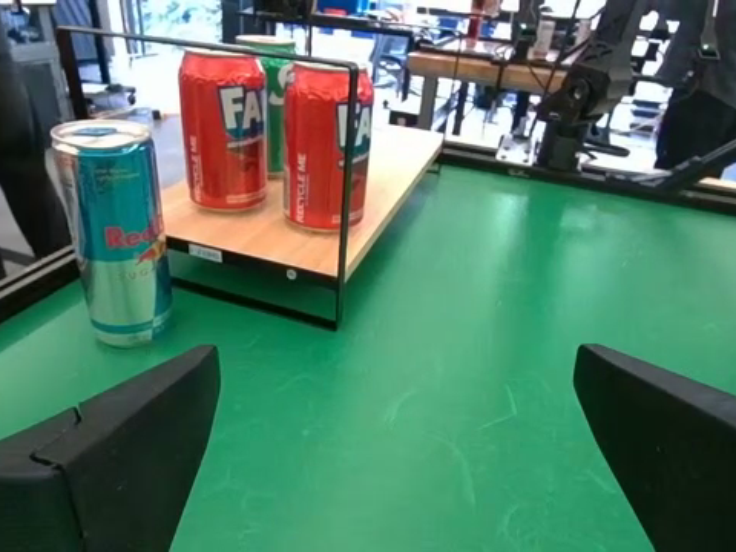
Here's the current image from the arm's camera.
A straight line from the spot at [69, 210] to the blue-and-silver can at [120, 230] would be 0.031 m long.
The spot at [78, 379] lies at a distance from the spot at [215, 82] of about 0.220 m.
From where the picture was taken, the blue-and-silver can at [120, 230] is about 0.283 m away.
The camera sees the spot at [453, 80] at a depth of 2.273 m.
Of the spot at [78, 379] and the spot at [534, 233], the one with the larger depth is the spot at [534, 233].
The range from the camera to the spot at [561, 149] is 0.703 m.
